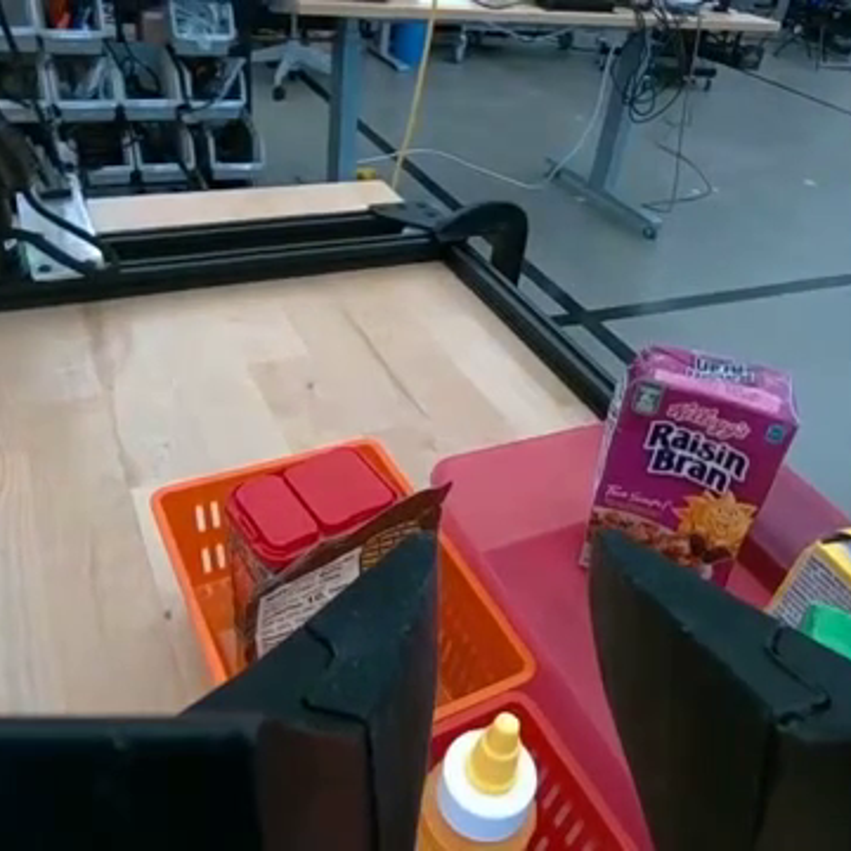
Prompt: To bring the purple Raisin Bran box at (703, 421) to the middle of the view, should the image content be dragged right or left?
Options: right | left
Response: left

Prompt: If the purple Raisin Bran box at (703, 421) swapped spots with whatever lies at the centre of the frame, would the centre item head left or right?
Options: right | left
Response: right

